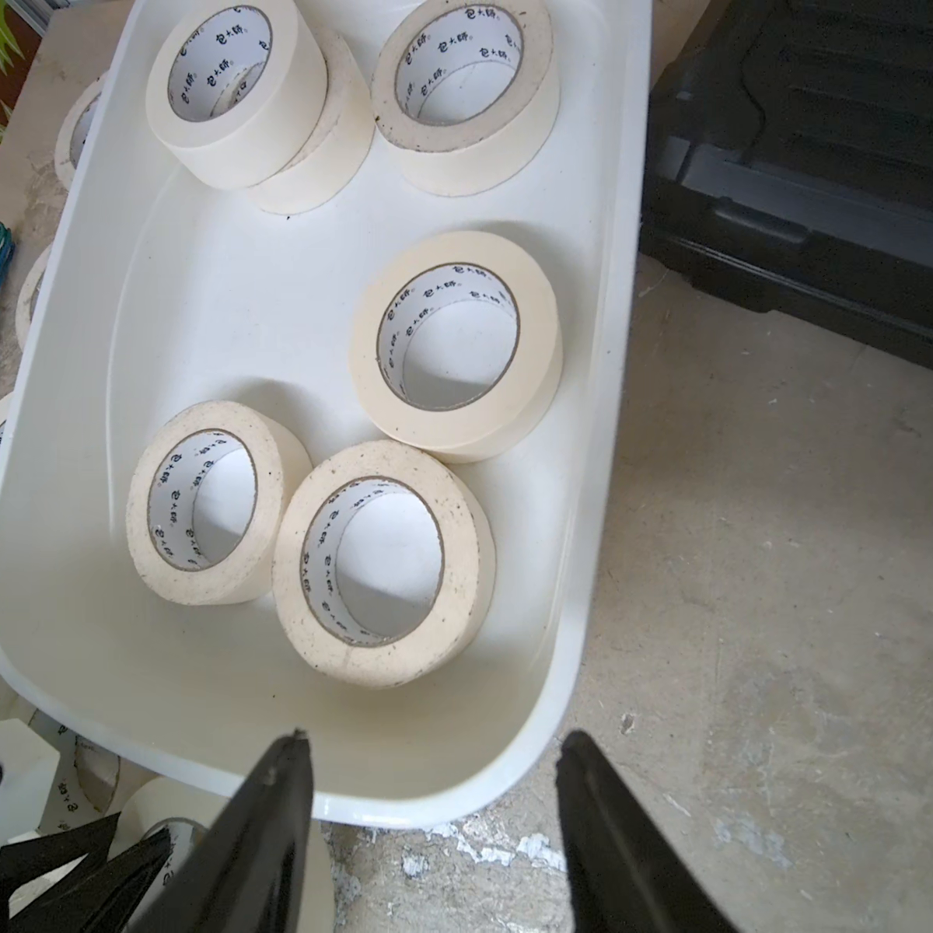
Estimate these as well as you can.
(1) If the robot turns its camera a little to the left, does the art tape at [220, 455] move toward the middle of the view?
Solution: yes
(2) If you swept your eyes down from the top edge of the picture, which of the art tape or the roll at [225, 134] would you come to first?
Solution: the roll
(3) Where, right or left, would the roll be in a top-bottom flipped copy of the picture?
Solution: left
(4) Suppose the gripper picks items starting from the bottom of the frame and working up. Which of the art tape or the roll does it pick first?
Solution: the art tape
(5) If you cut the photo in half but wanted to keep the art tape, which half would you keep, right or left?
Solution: left
